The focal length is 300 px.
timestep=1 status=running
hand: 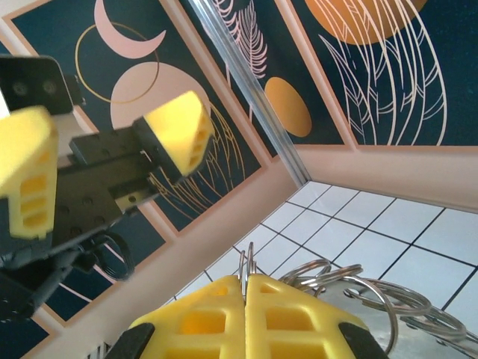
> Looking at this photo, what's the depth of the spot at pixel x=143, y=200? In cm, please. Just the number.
23.0
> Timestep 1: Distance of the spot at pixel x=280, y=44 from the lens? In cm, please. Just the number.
64.2
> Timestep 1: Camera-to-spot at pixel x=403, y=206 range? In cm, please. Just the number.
58.0
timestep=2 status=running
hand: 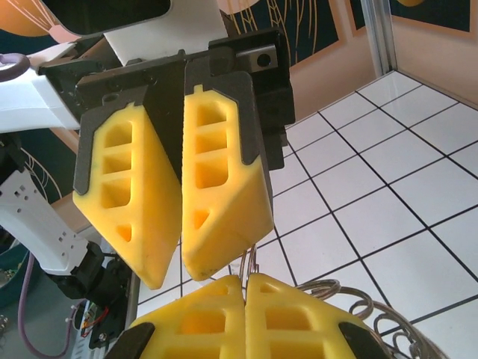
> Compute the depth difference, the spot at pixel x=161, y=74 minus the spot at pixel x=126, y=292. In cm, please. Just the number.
-45.6
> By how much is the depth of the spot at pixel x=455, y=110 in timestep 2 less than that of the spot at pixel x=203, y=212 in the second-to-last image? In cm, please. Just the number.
31.2
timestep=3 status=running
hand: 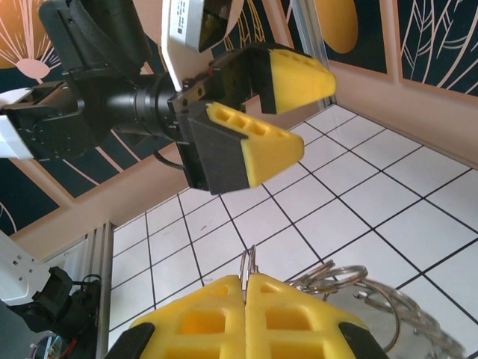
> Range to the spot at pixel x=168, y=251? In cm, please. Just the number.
64.4
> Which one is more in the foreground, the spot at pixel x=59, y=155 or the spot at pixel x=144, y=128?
spot at pixel x=144, y=128
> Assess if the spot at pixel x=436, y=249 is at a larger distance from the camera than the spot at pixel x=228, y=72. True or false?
True
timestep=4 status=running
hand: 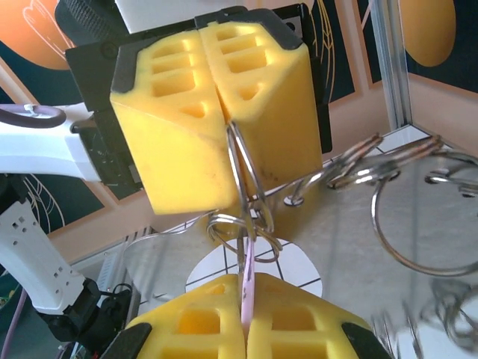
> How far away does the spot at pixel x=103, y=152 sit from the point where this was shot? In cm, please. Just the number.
22.8
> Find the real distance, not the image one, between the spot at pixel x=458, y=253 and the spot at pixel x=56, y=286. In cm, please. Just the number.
59.3
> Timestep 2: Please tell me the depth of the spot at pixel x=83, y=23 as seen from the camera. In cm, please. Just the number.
11.1
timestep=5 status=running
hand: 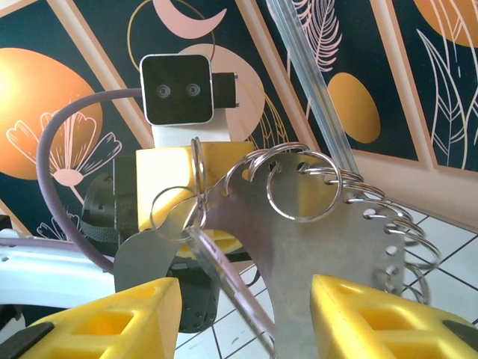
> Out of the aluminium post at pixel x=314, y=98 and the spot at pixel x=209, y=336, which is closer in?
spot at pixel x=209, y=336
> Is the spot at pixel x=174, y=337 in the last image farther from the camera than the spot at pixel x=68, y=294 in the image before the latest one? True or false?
False
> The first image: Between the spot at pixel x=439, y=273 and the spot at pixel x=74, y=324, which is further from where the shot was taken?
spot at pixel x=74, y=324
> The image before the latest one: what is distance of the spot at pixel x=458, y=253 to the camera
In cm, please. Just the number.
41.4
